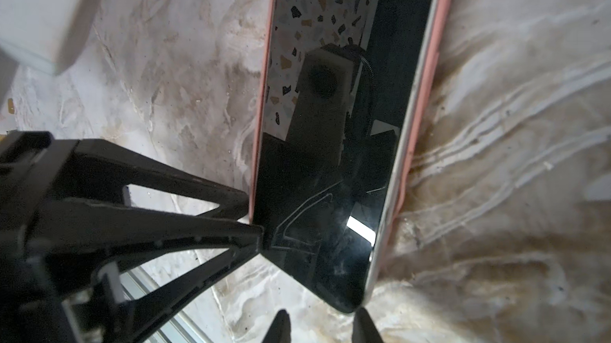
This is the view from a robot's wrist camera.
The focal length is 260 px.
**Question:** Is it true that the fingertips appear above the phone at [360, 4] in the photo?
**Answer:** No.

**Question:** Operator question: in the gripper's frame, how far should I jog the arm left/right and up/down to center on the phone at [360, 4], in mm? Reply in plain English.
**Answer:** The in-plane displacement from the gripper axis to the phone at [360, 4] amounts to 14 millimetres right and 95 millimetres up.

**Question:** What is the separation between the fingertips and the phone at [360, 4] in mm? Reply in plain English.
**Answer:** Measured from the fingertips, the phone is 106 millimetres away.

